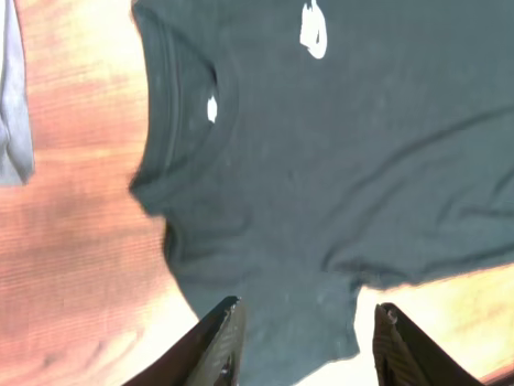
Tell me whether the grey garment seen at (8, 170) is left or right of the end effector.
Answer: left
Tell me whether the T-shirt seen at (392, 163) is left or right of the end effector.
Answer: right
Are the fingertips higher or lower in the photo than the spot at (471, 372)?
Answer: higher
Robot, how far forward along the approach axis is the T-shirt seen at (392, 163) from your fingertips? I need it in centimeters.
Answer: 26.8
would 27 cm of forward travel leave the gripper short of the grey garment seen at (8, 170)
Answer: no
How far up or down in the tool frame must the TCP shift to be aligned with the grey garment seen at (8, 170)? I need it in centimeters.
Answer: down: 2.3
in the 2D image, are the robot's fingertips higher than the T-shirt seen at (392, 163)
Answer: no
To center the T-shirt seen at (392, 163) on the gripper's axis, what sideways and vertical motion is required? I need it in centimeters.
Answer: right: 8.2, down: 6.6
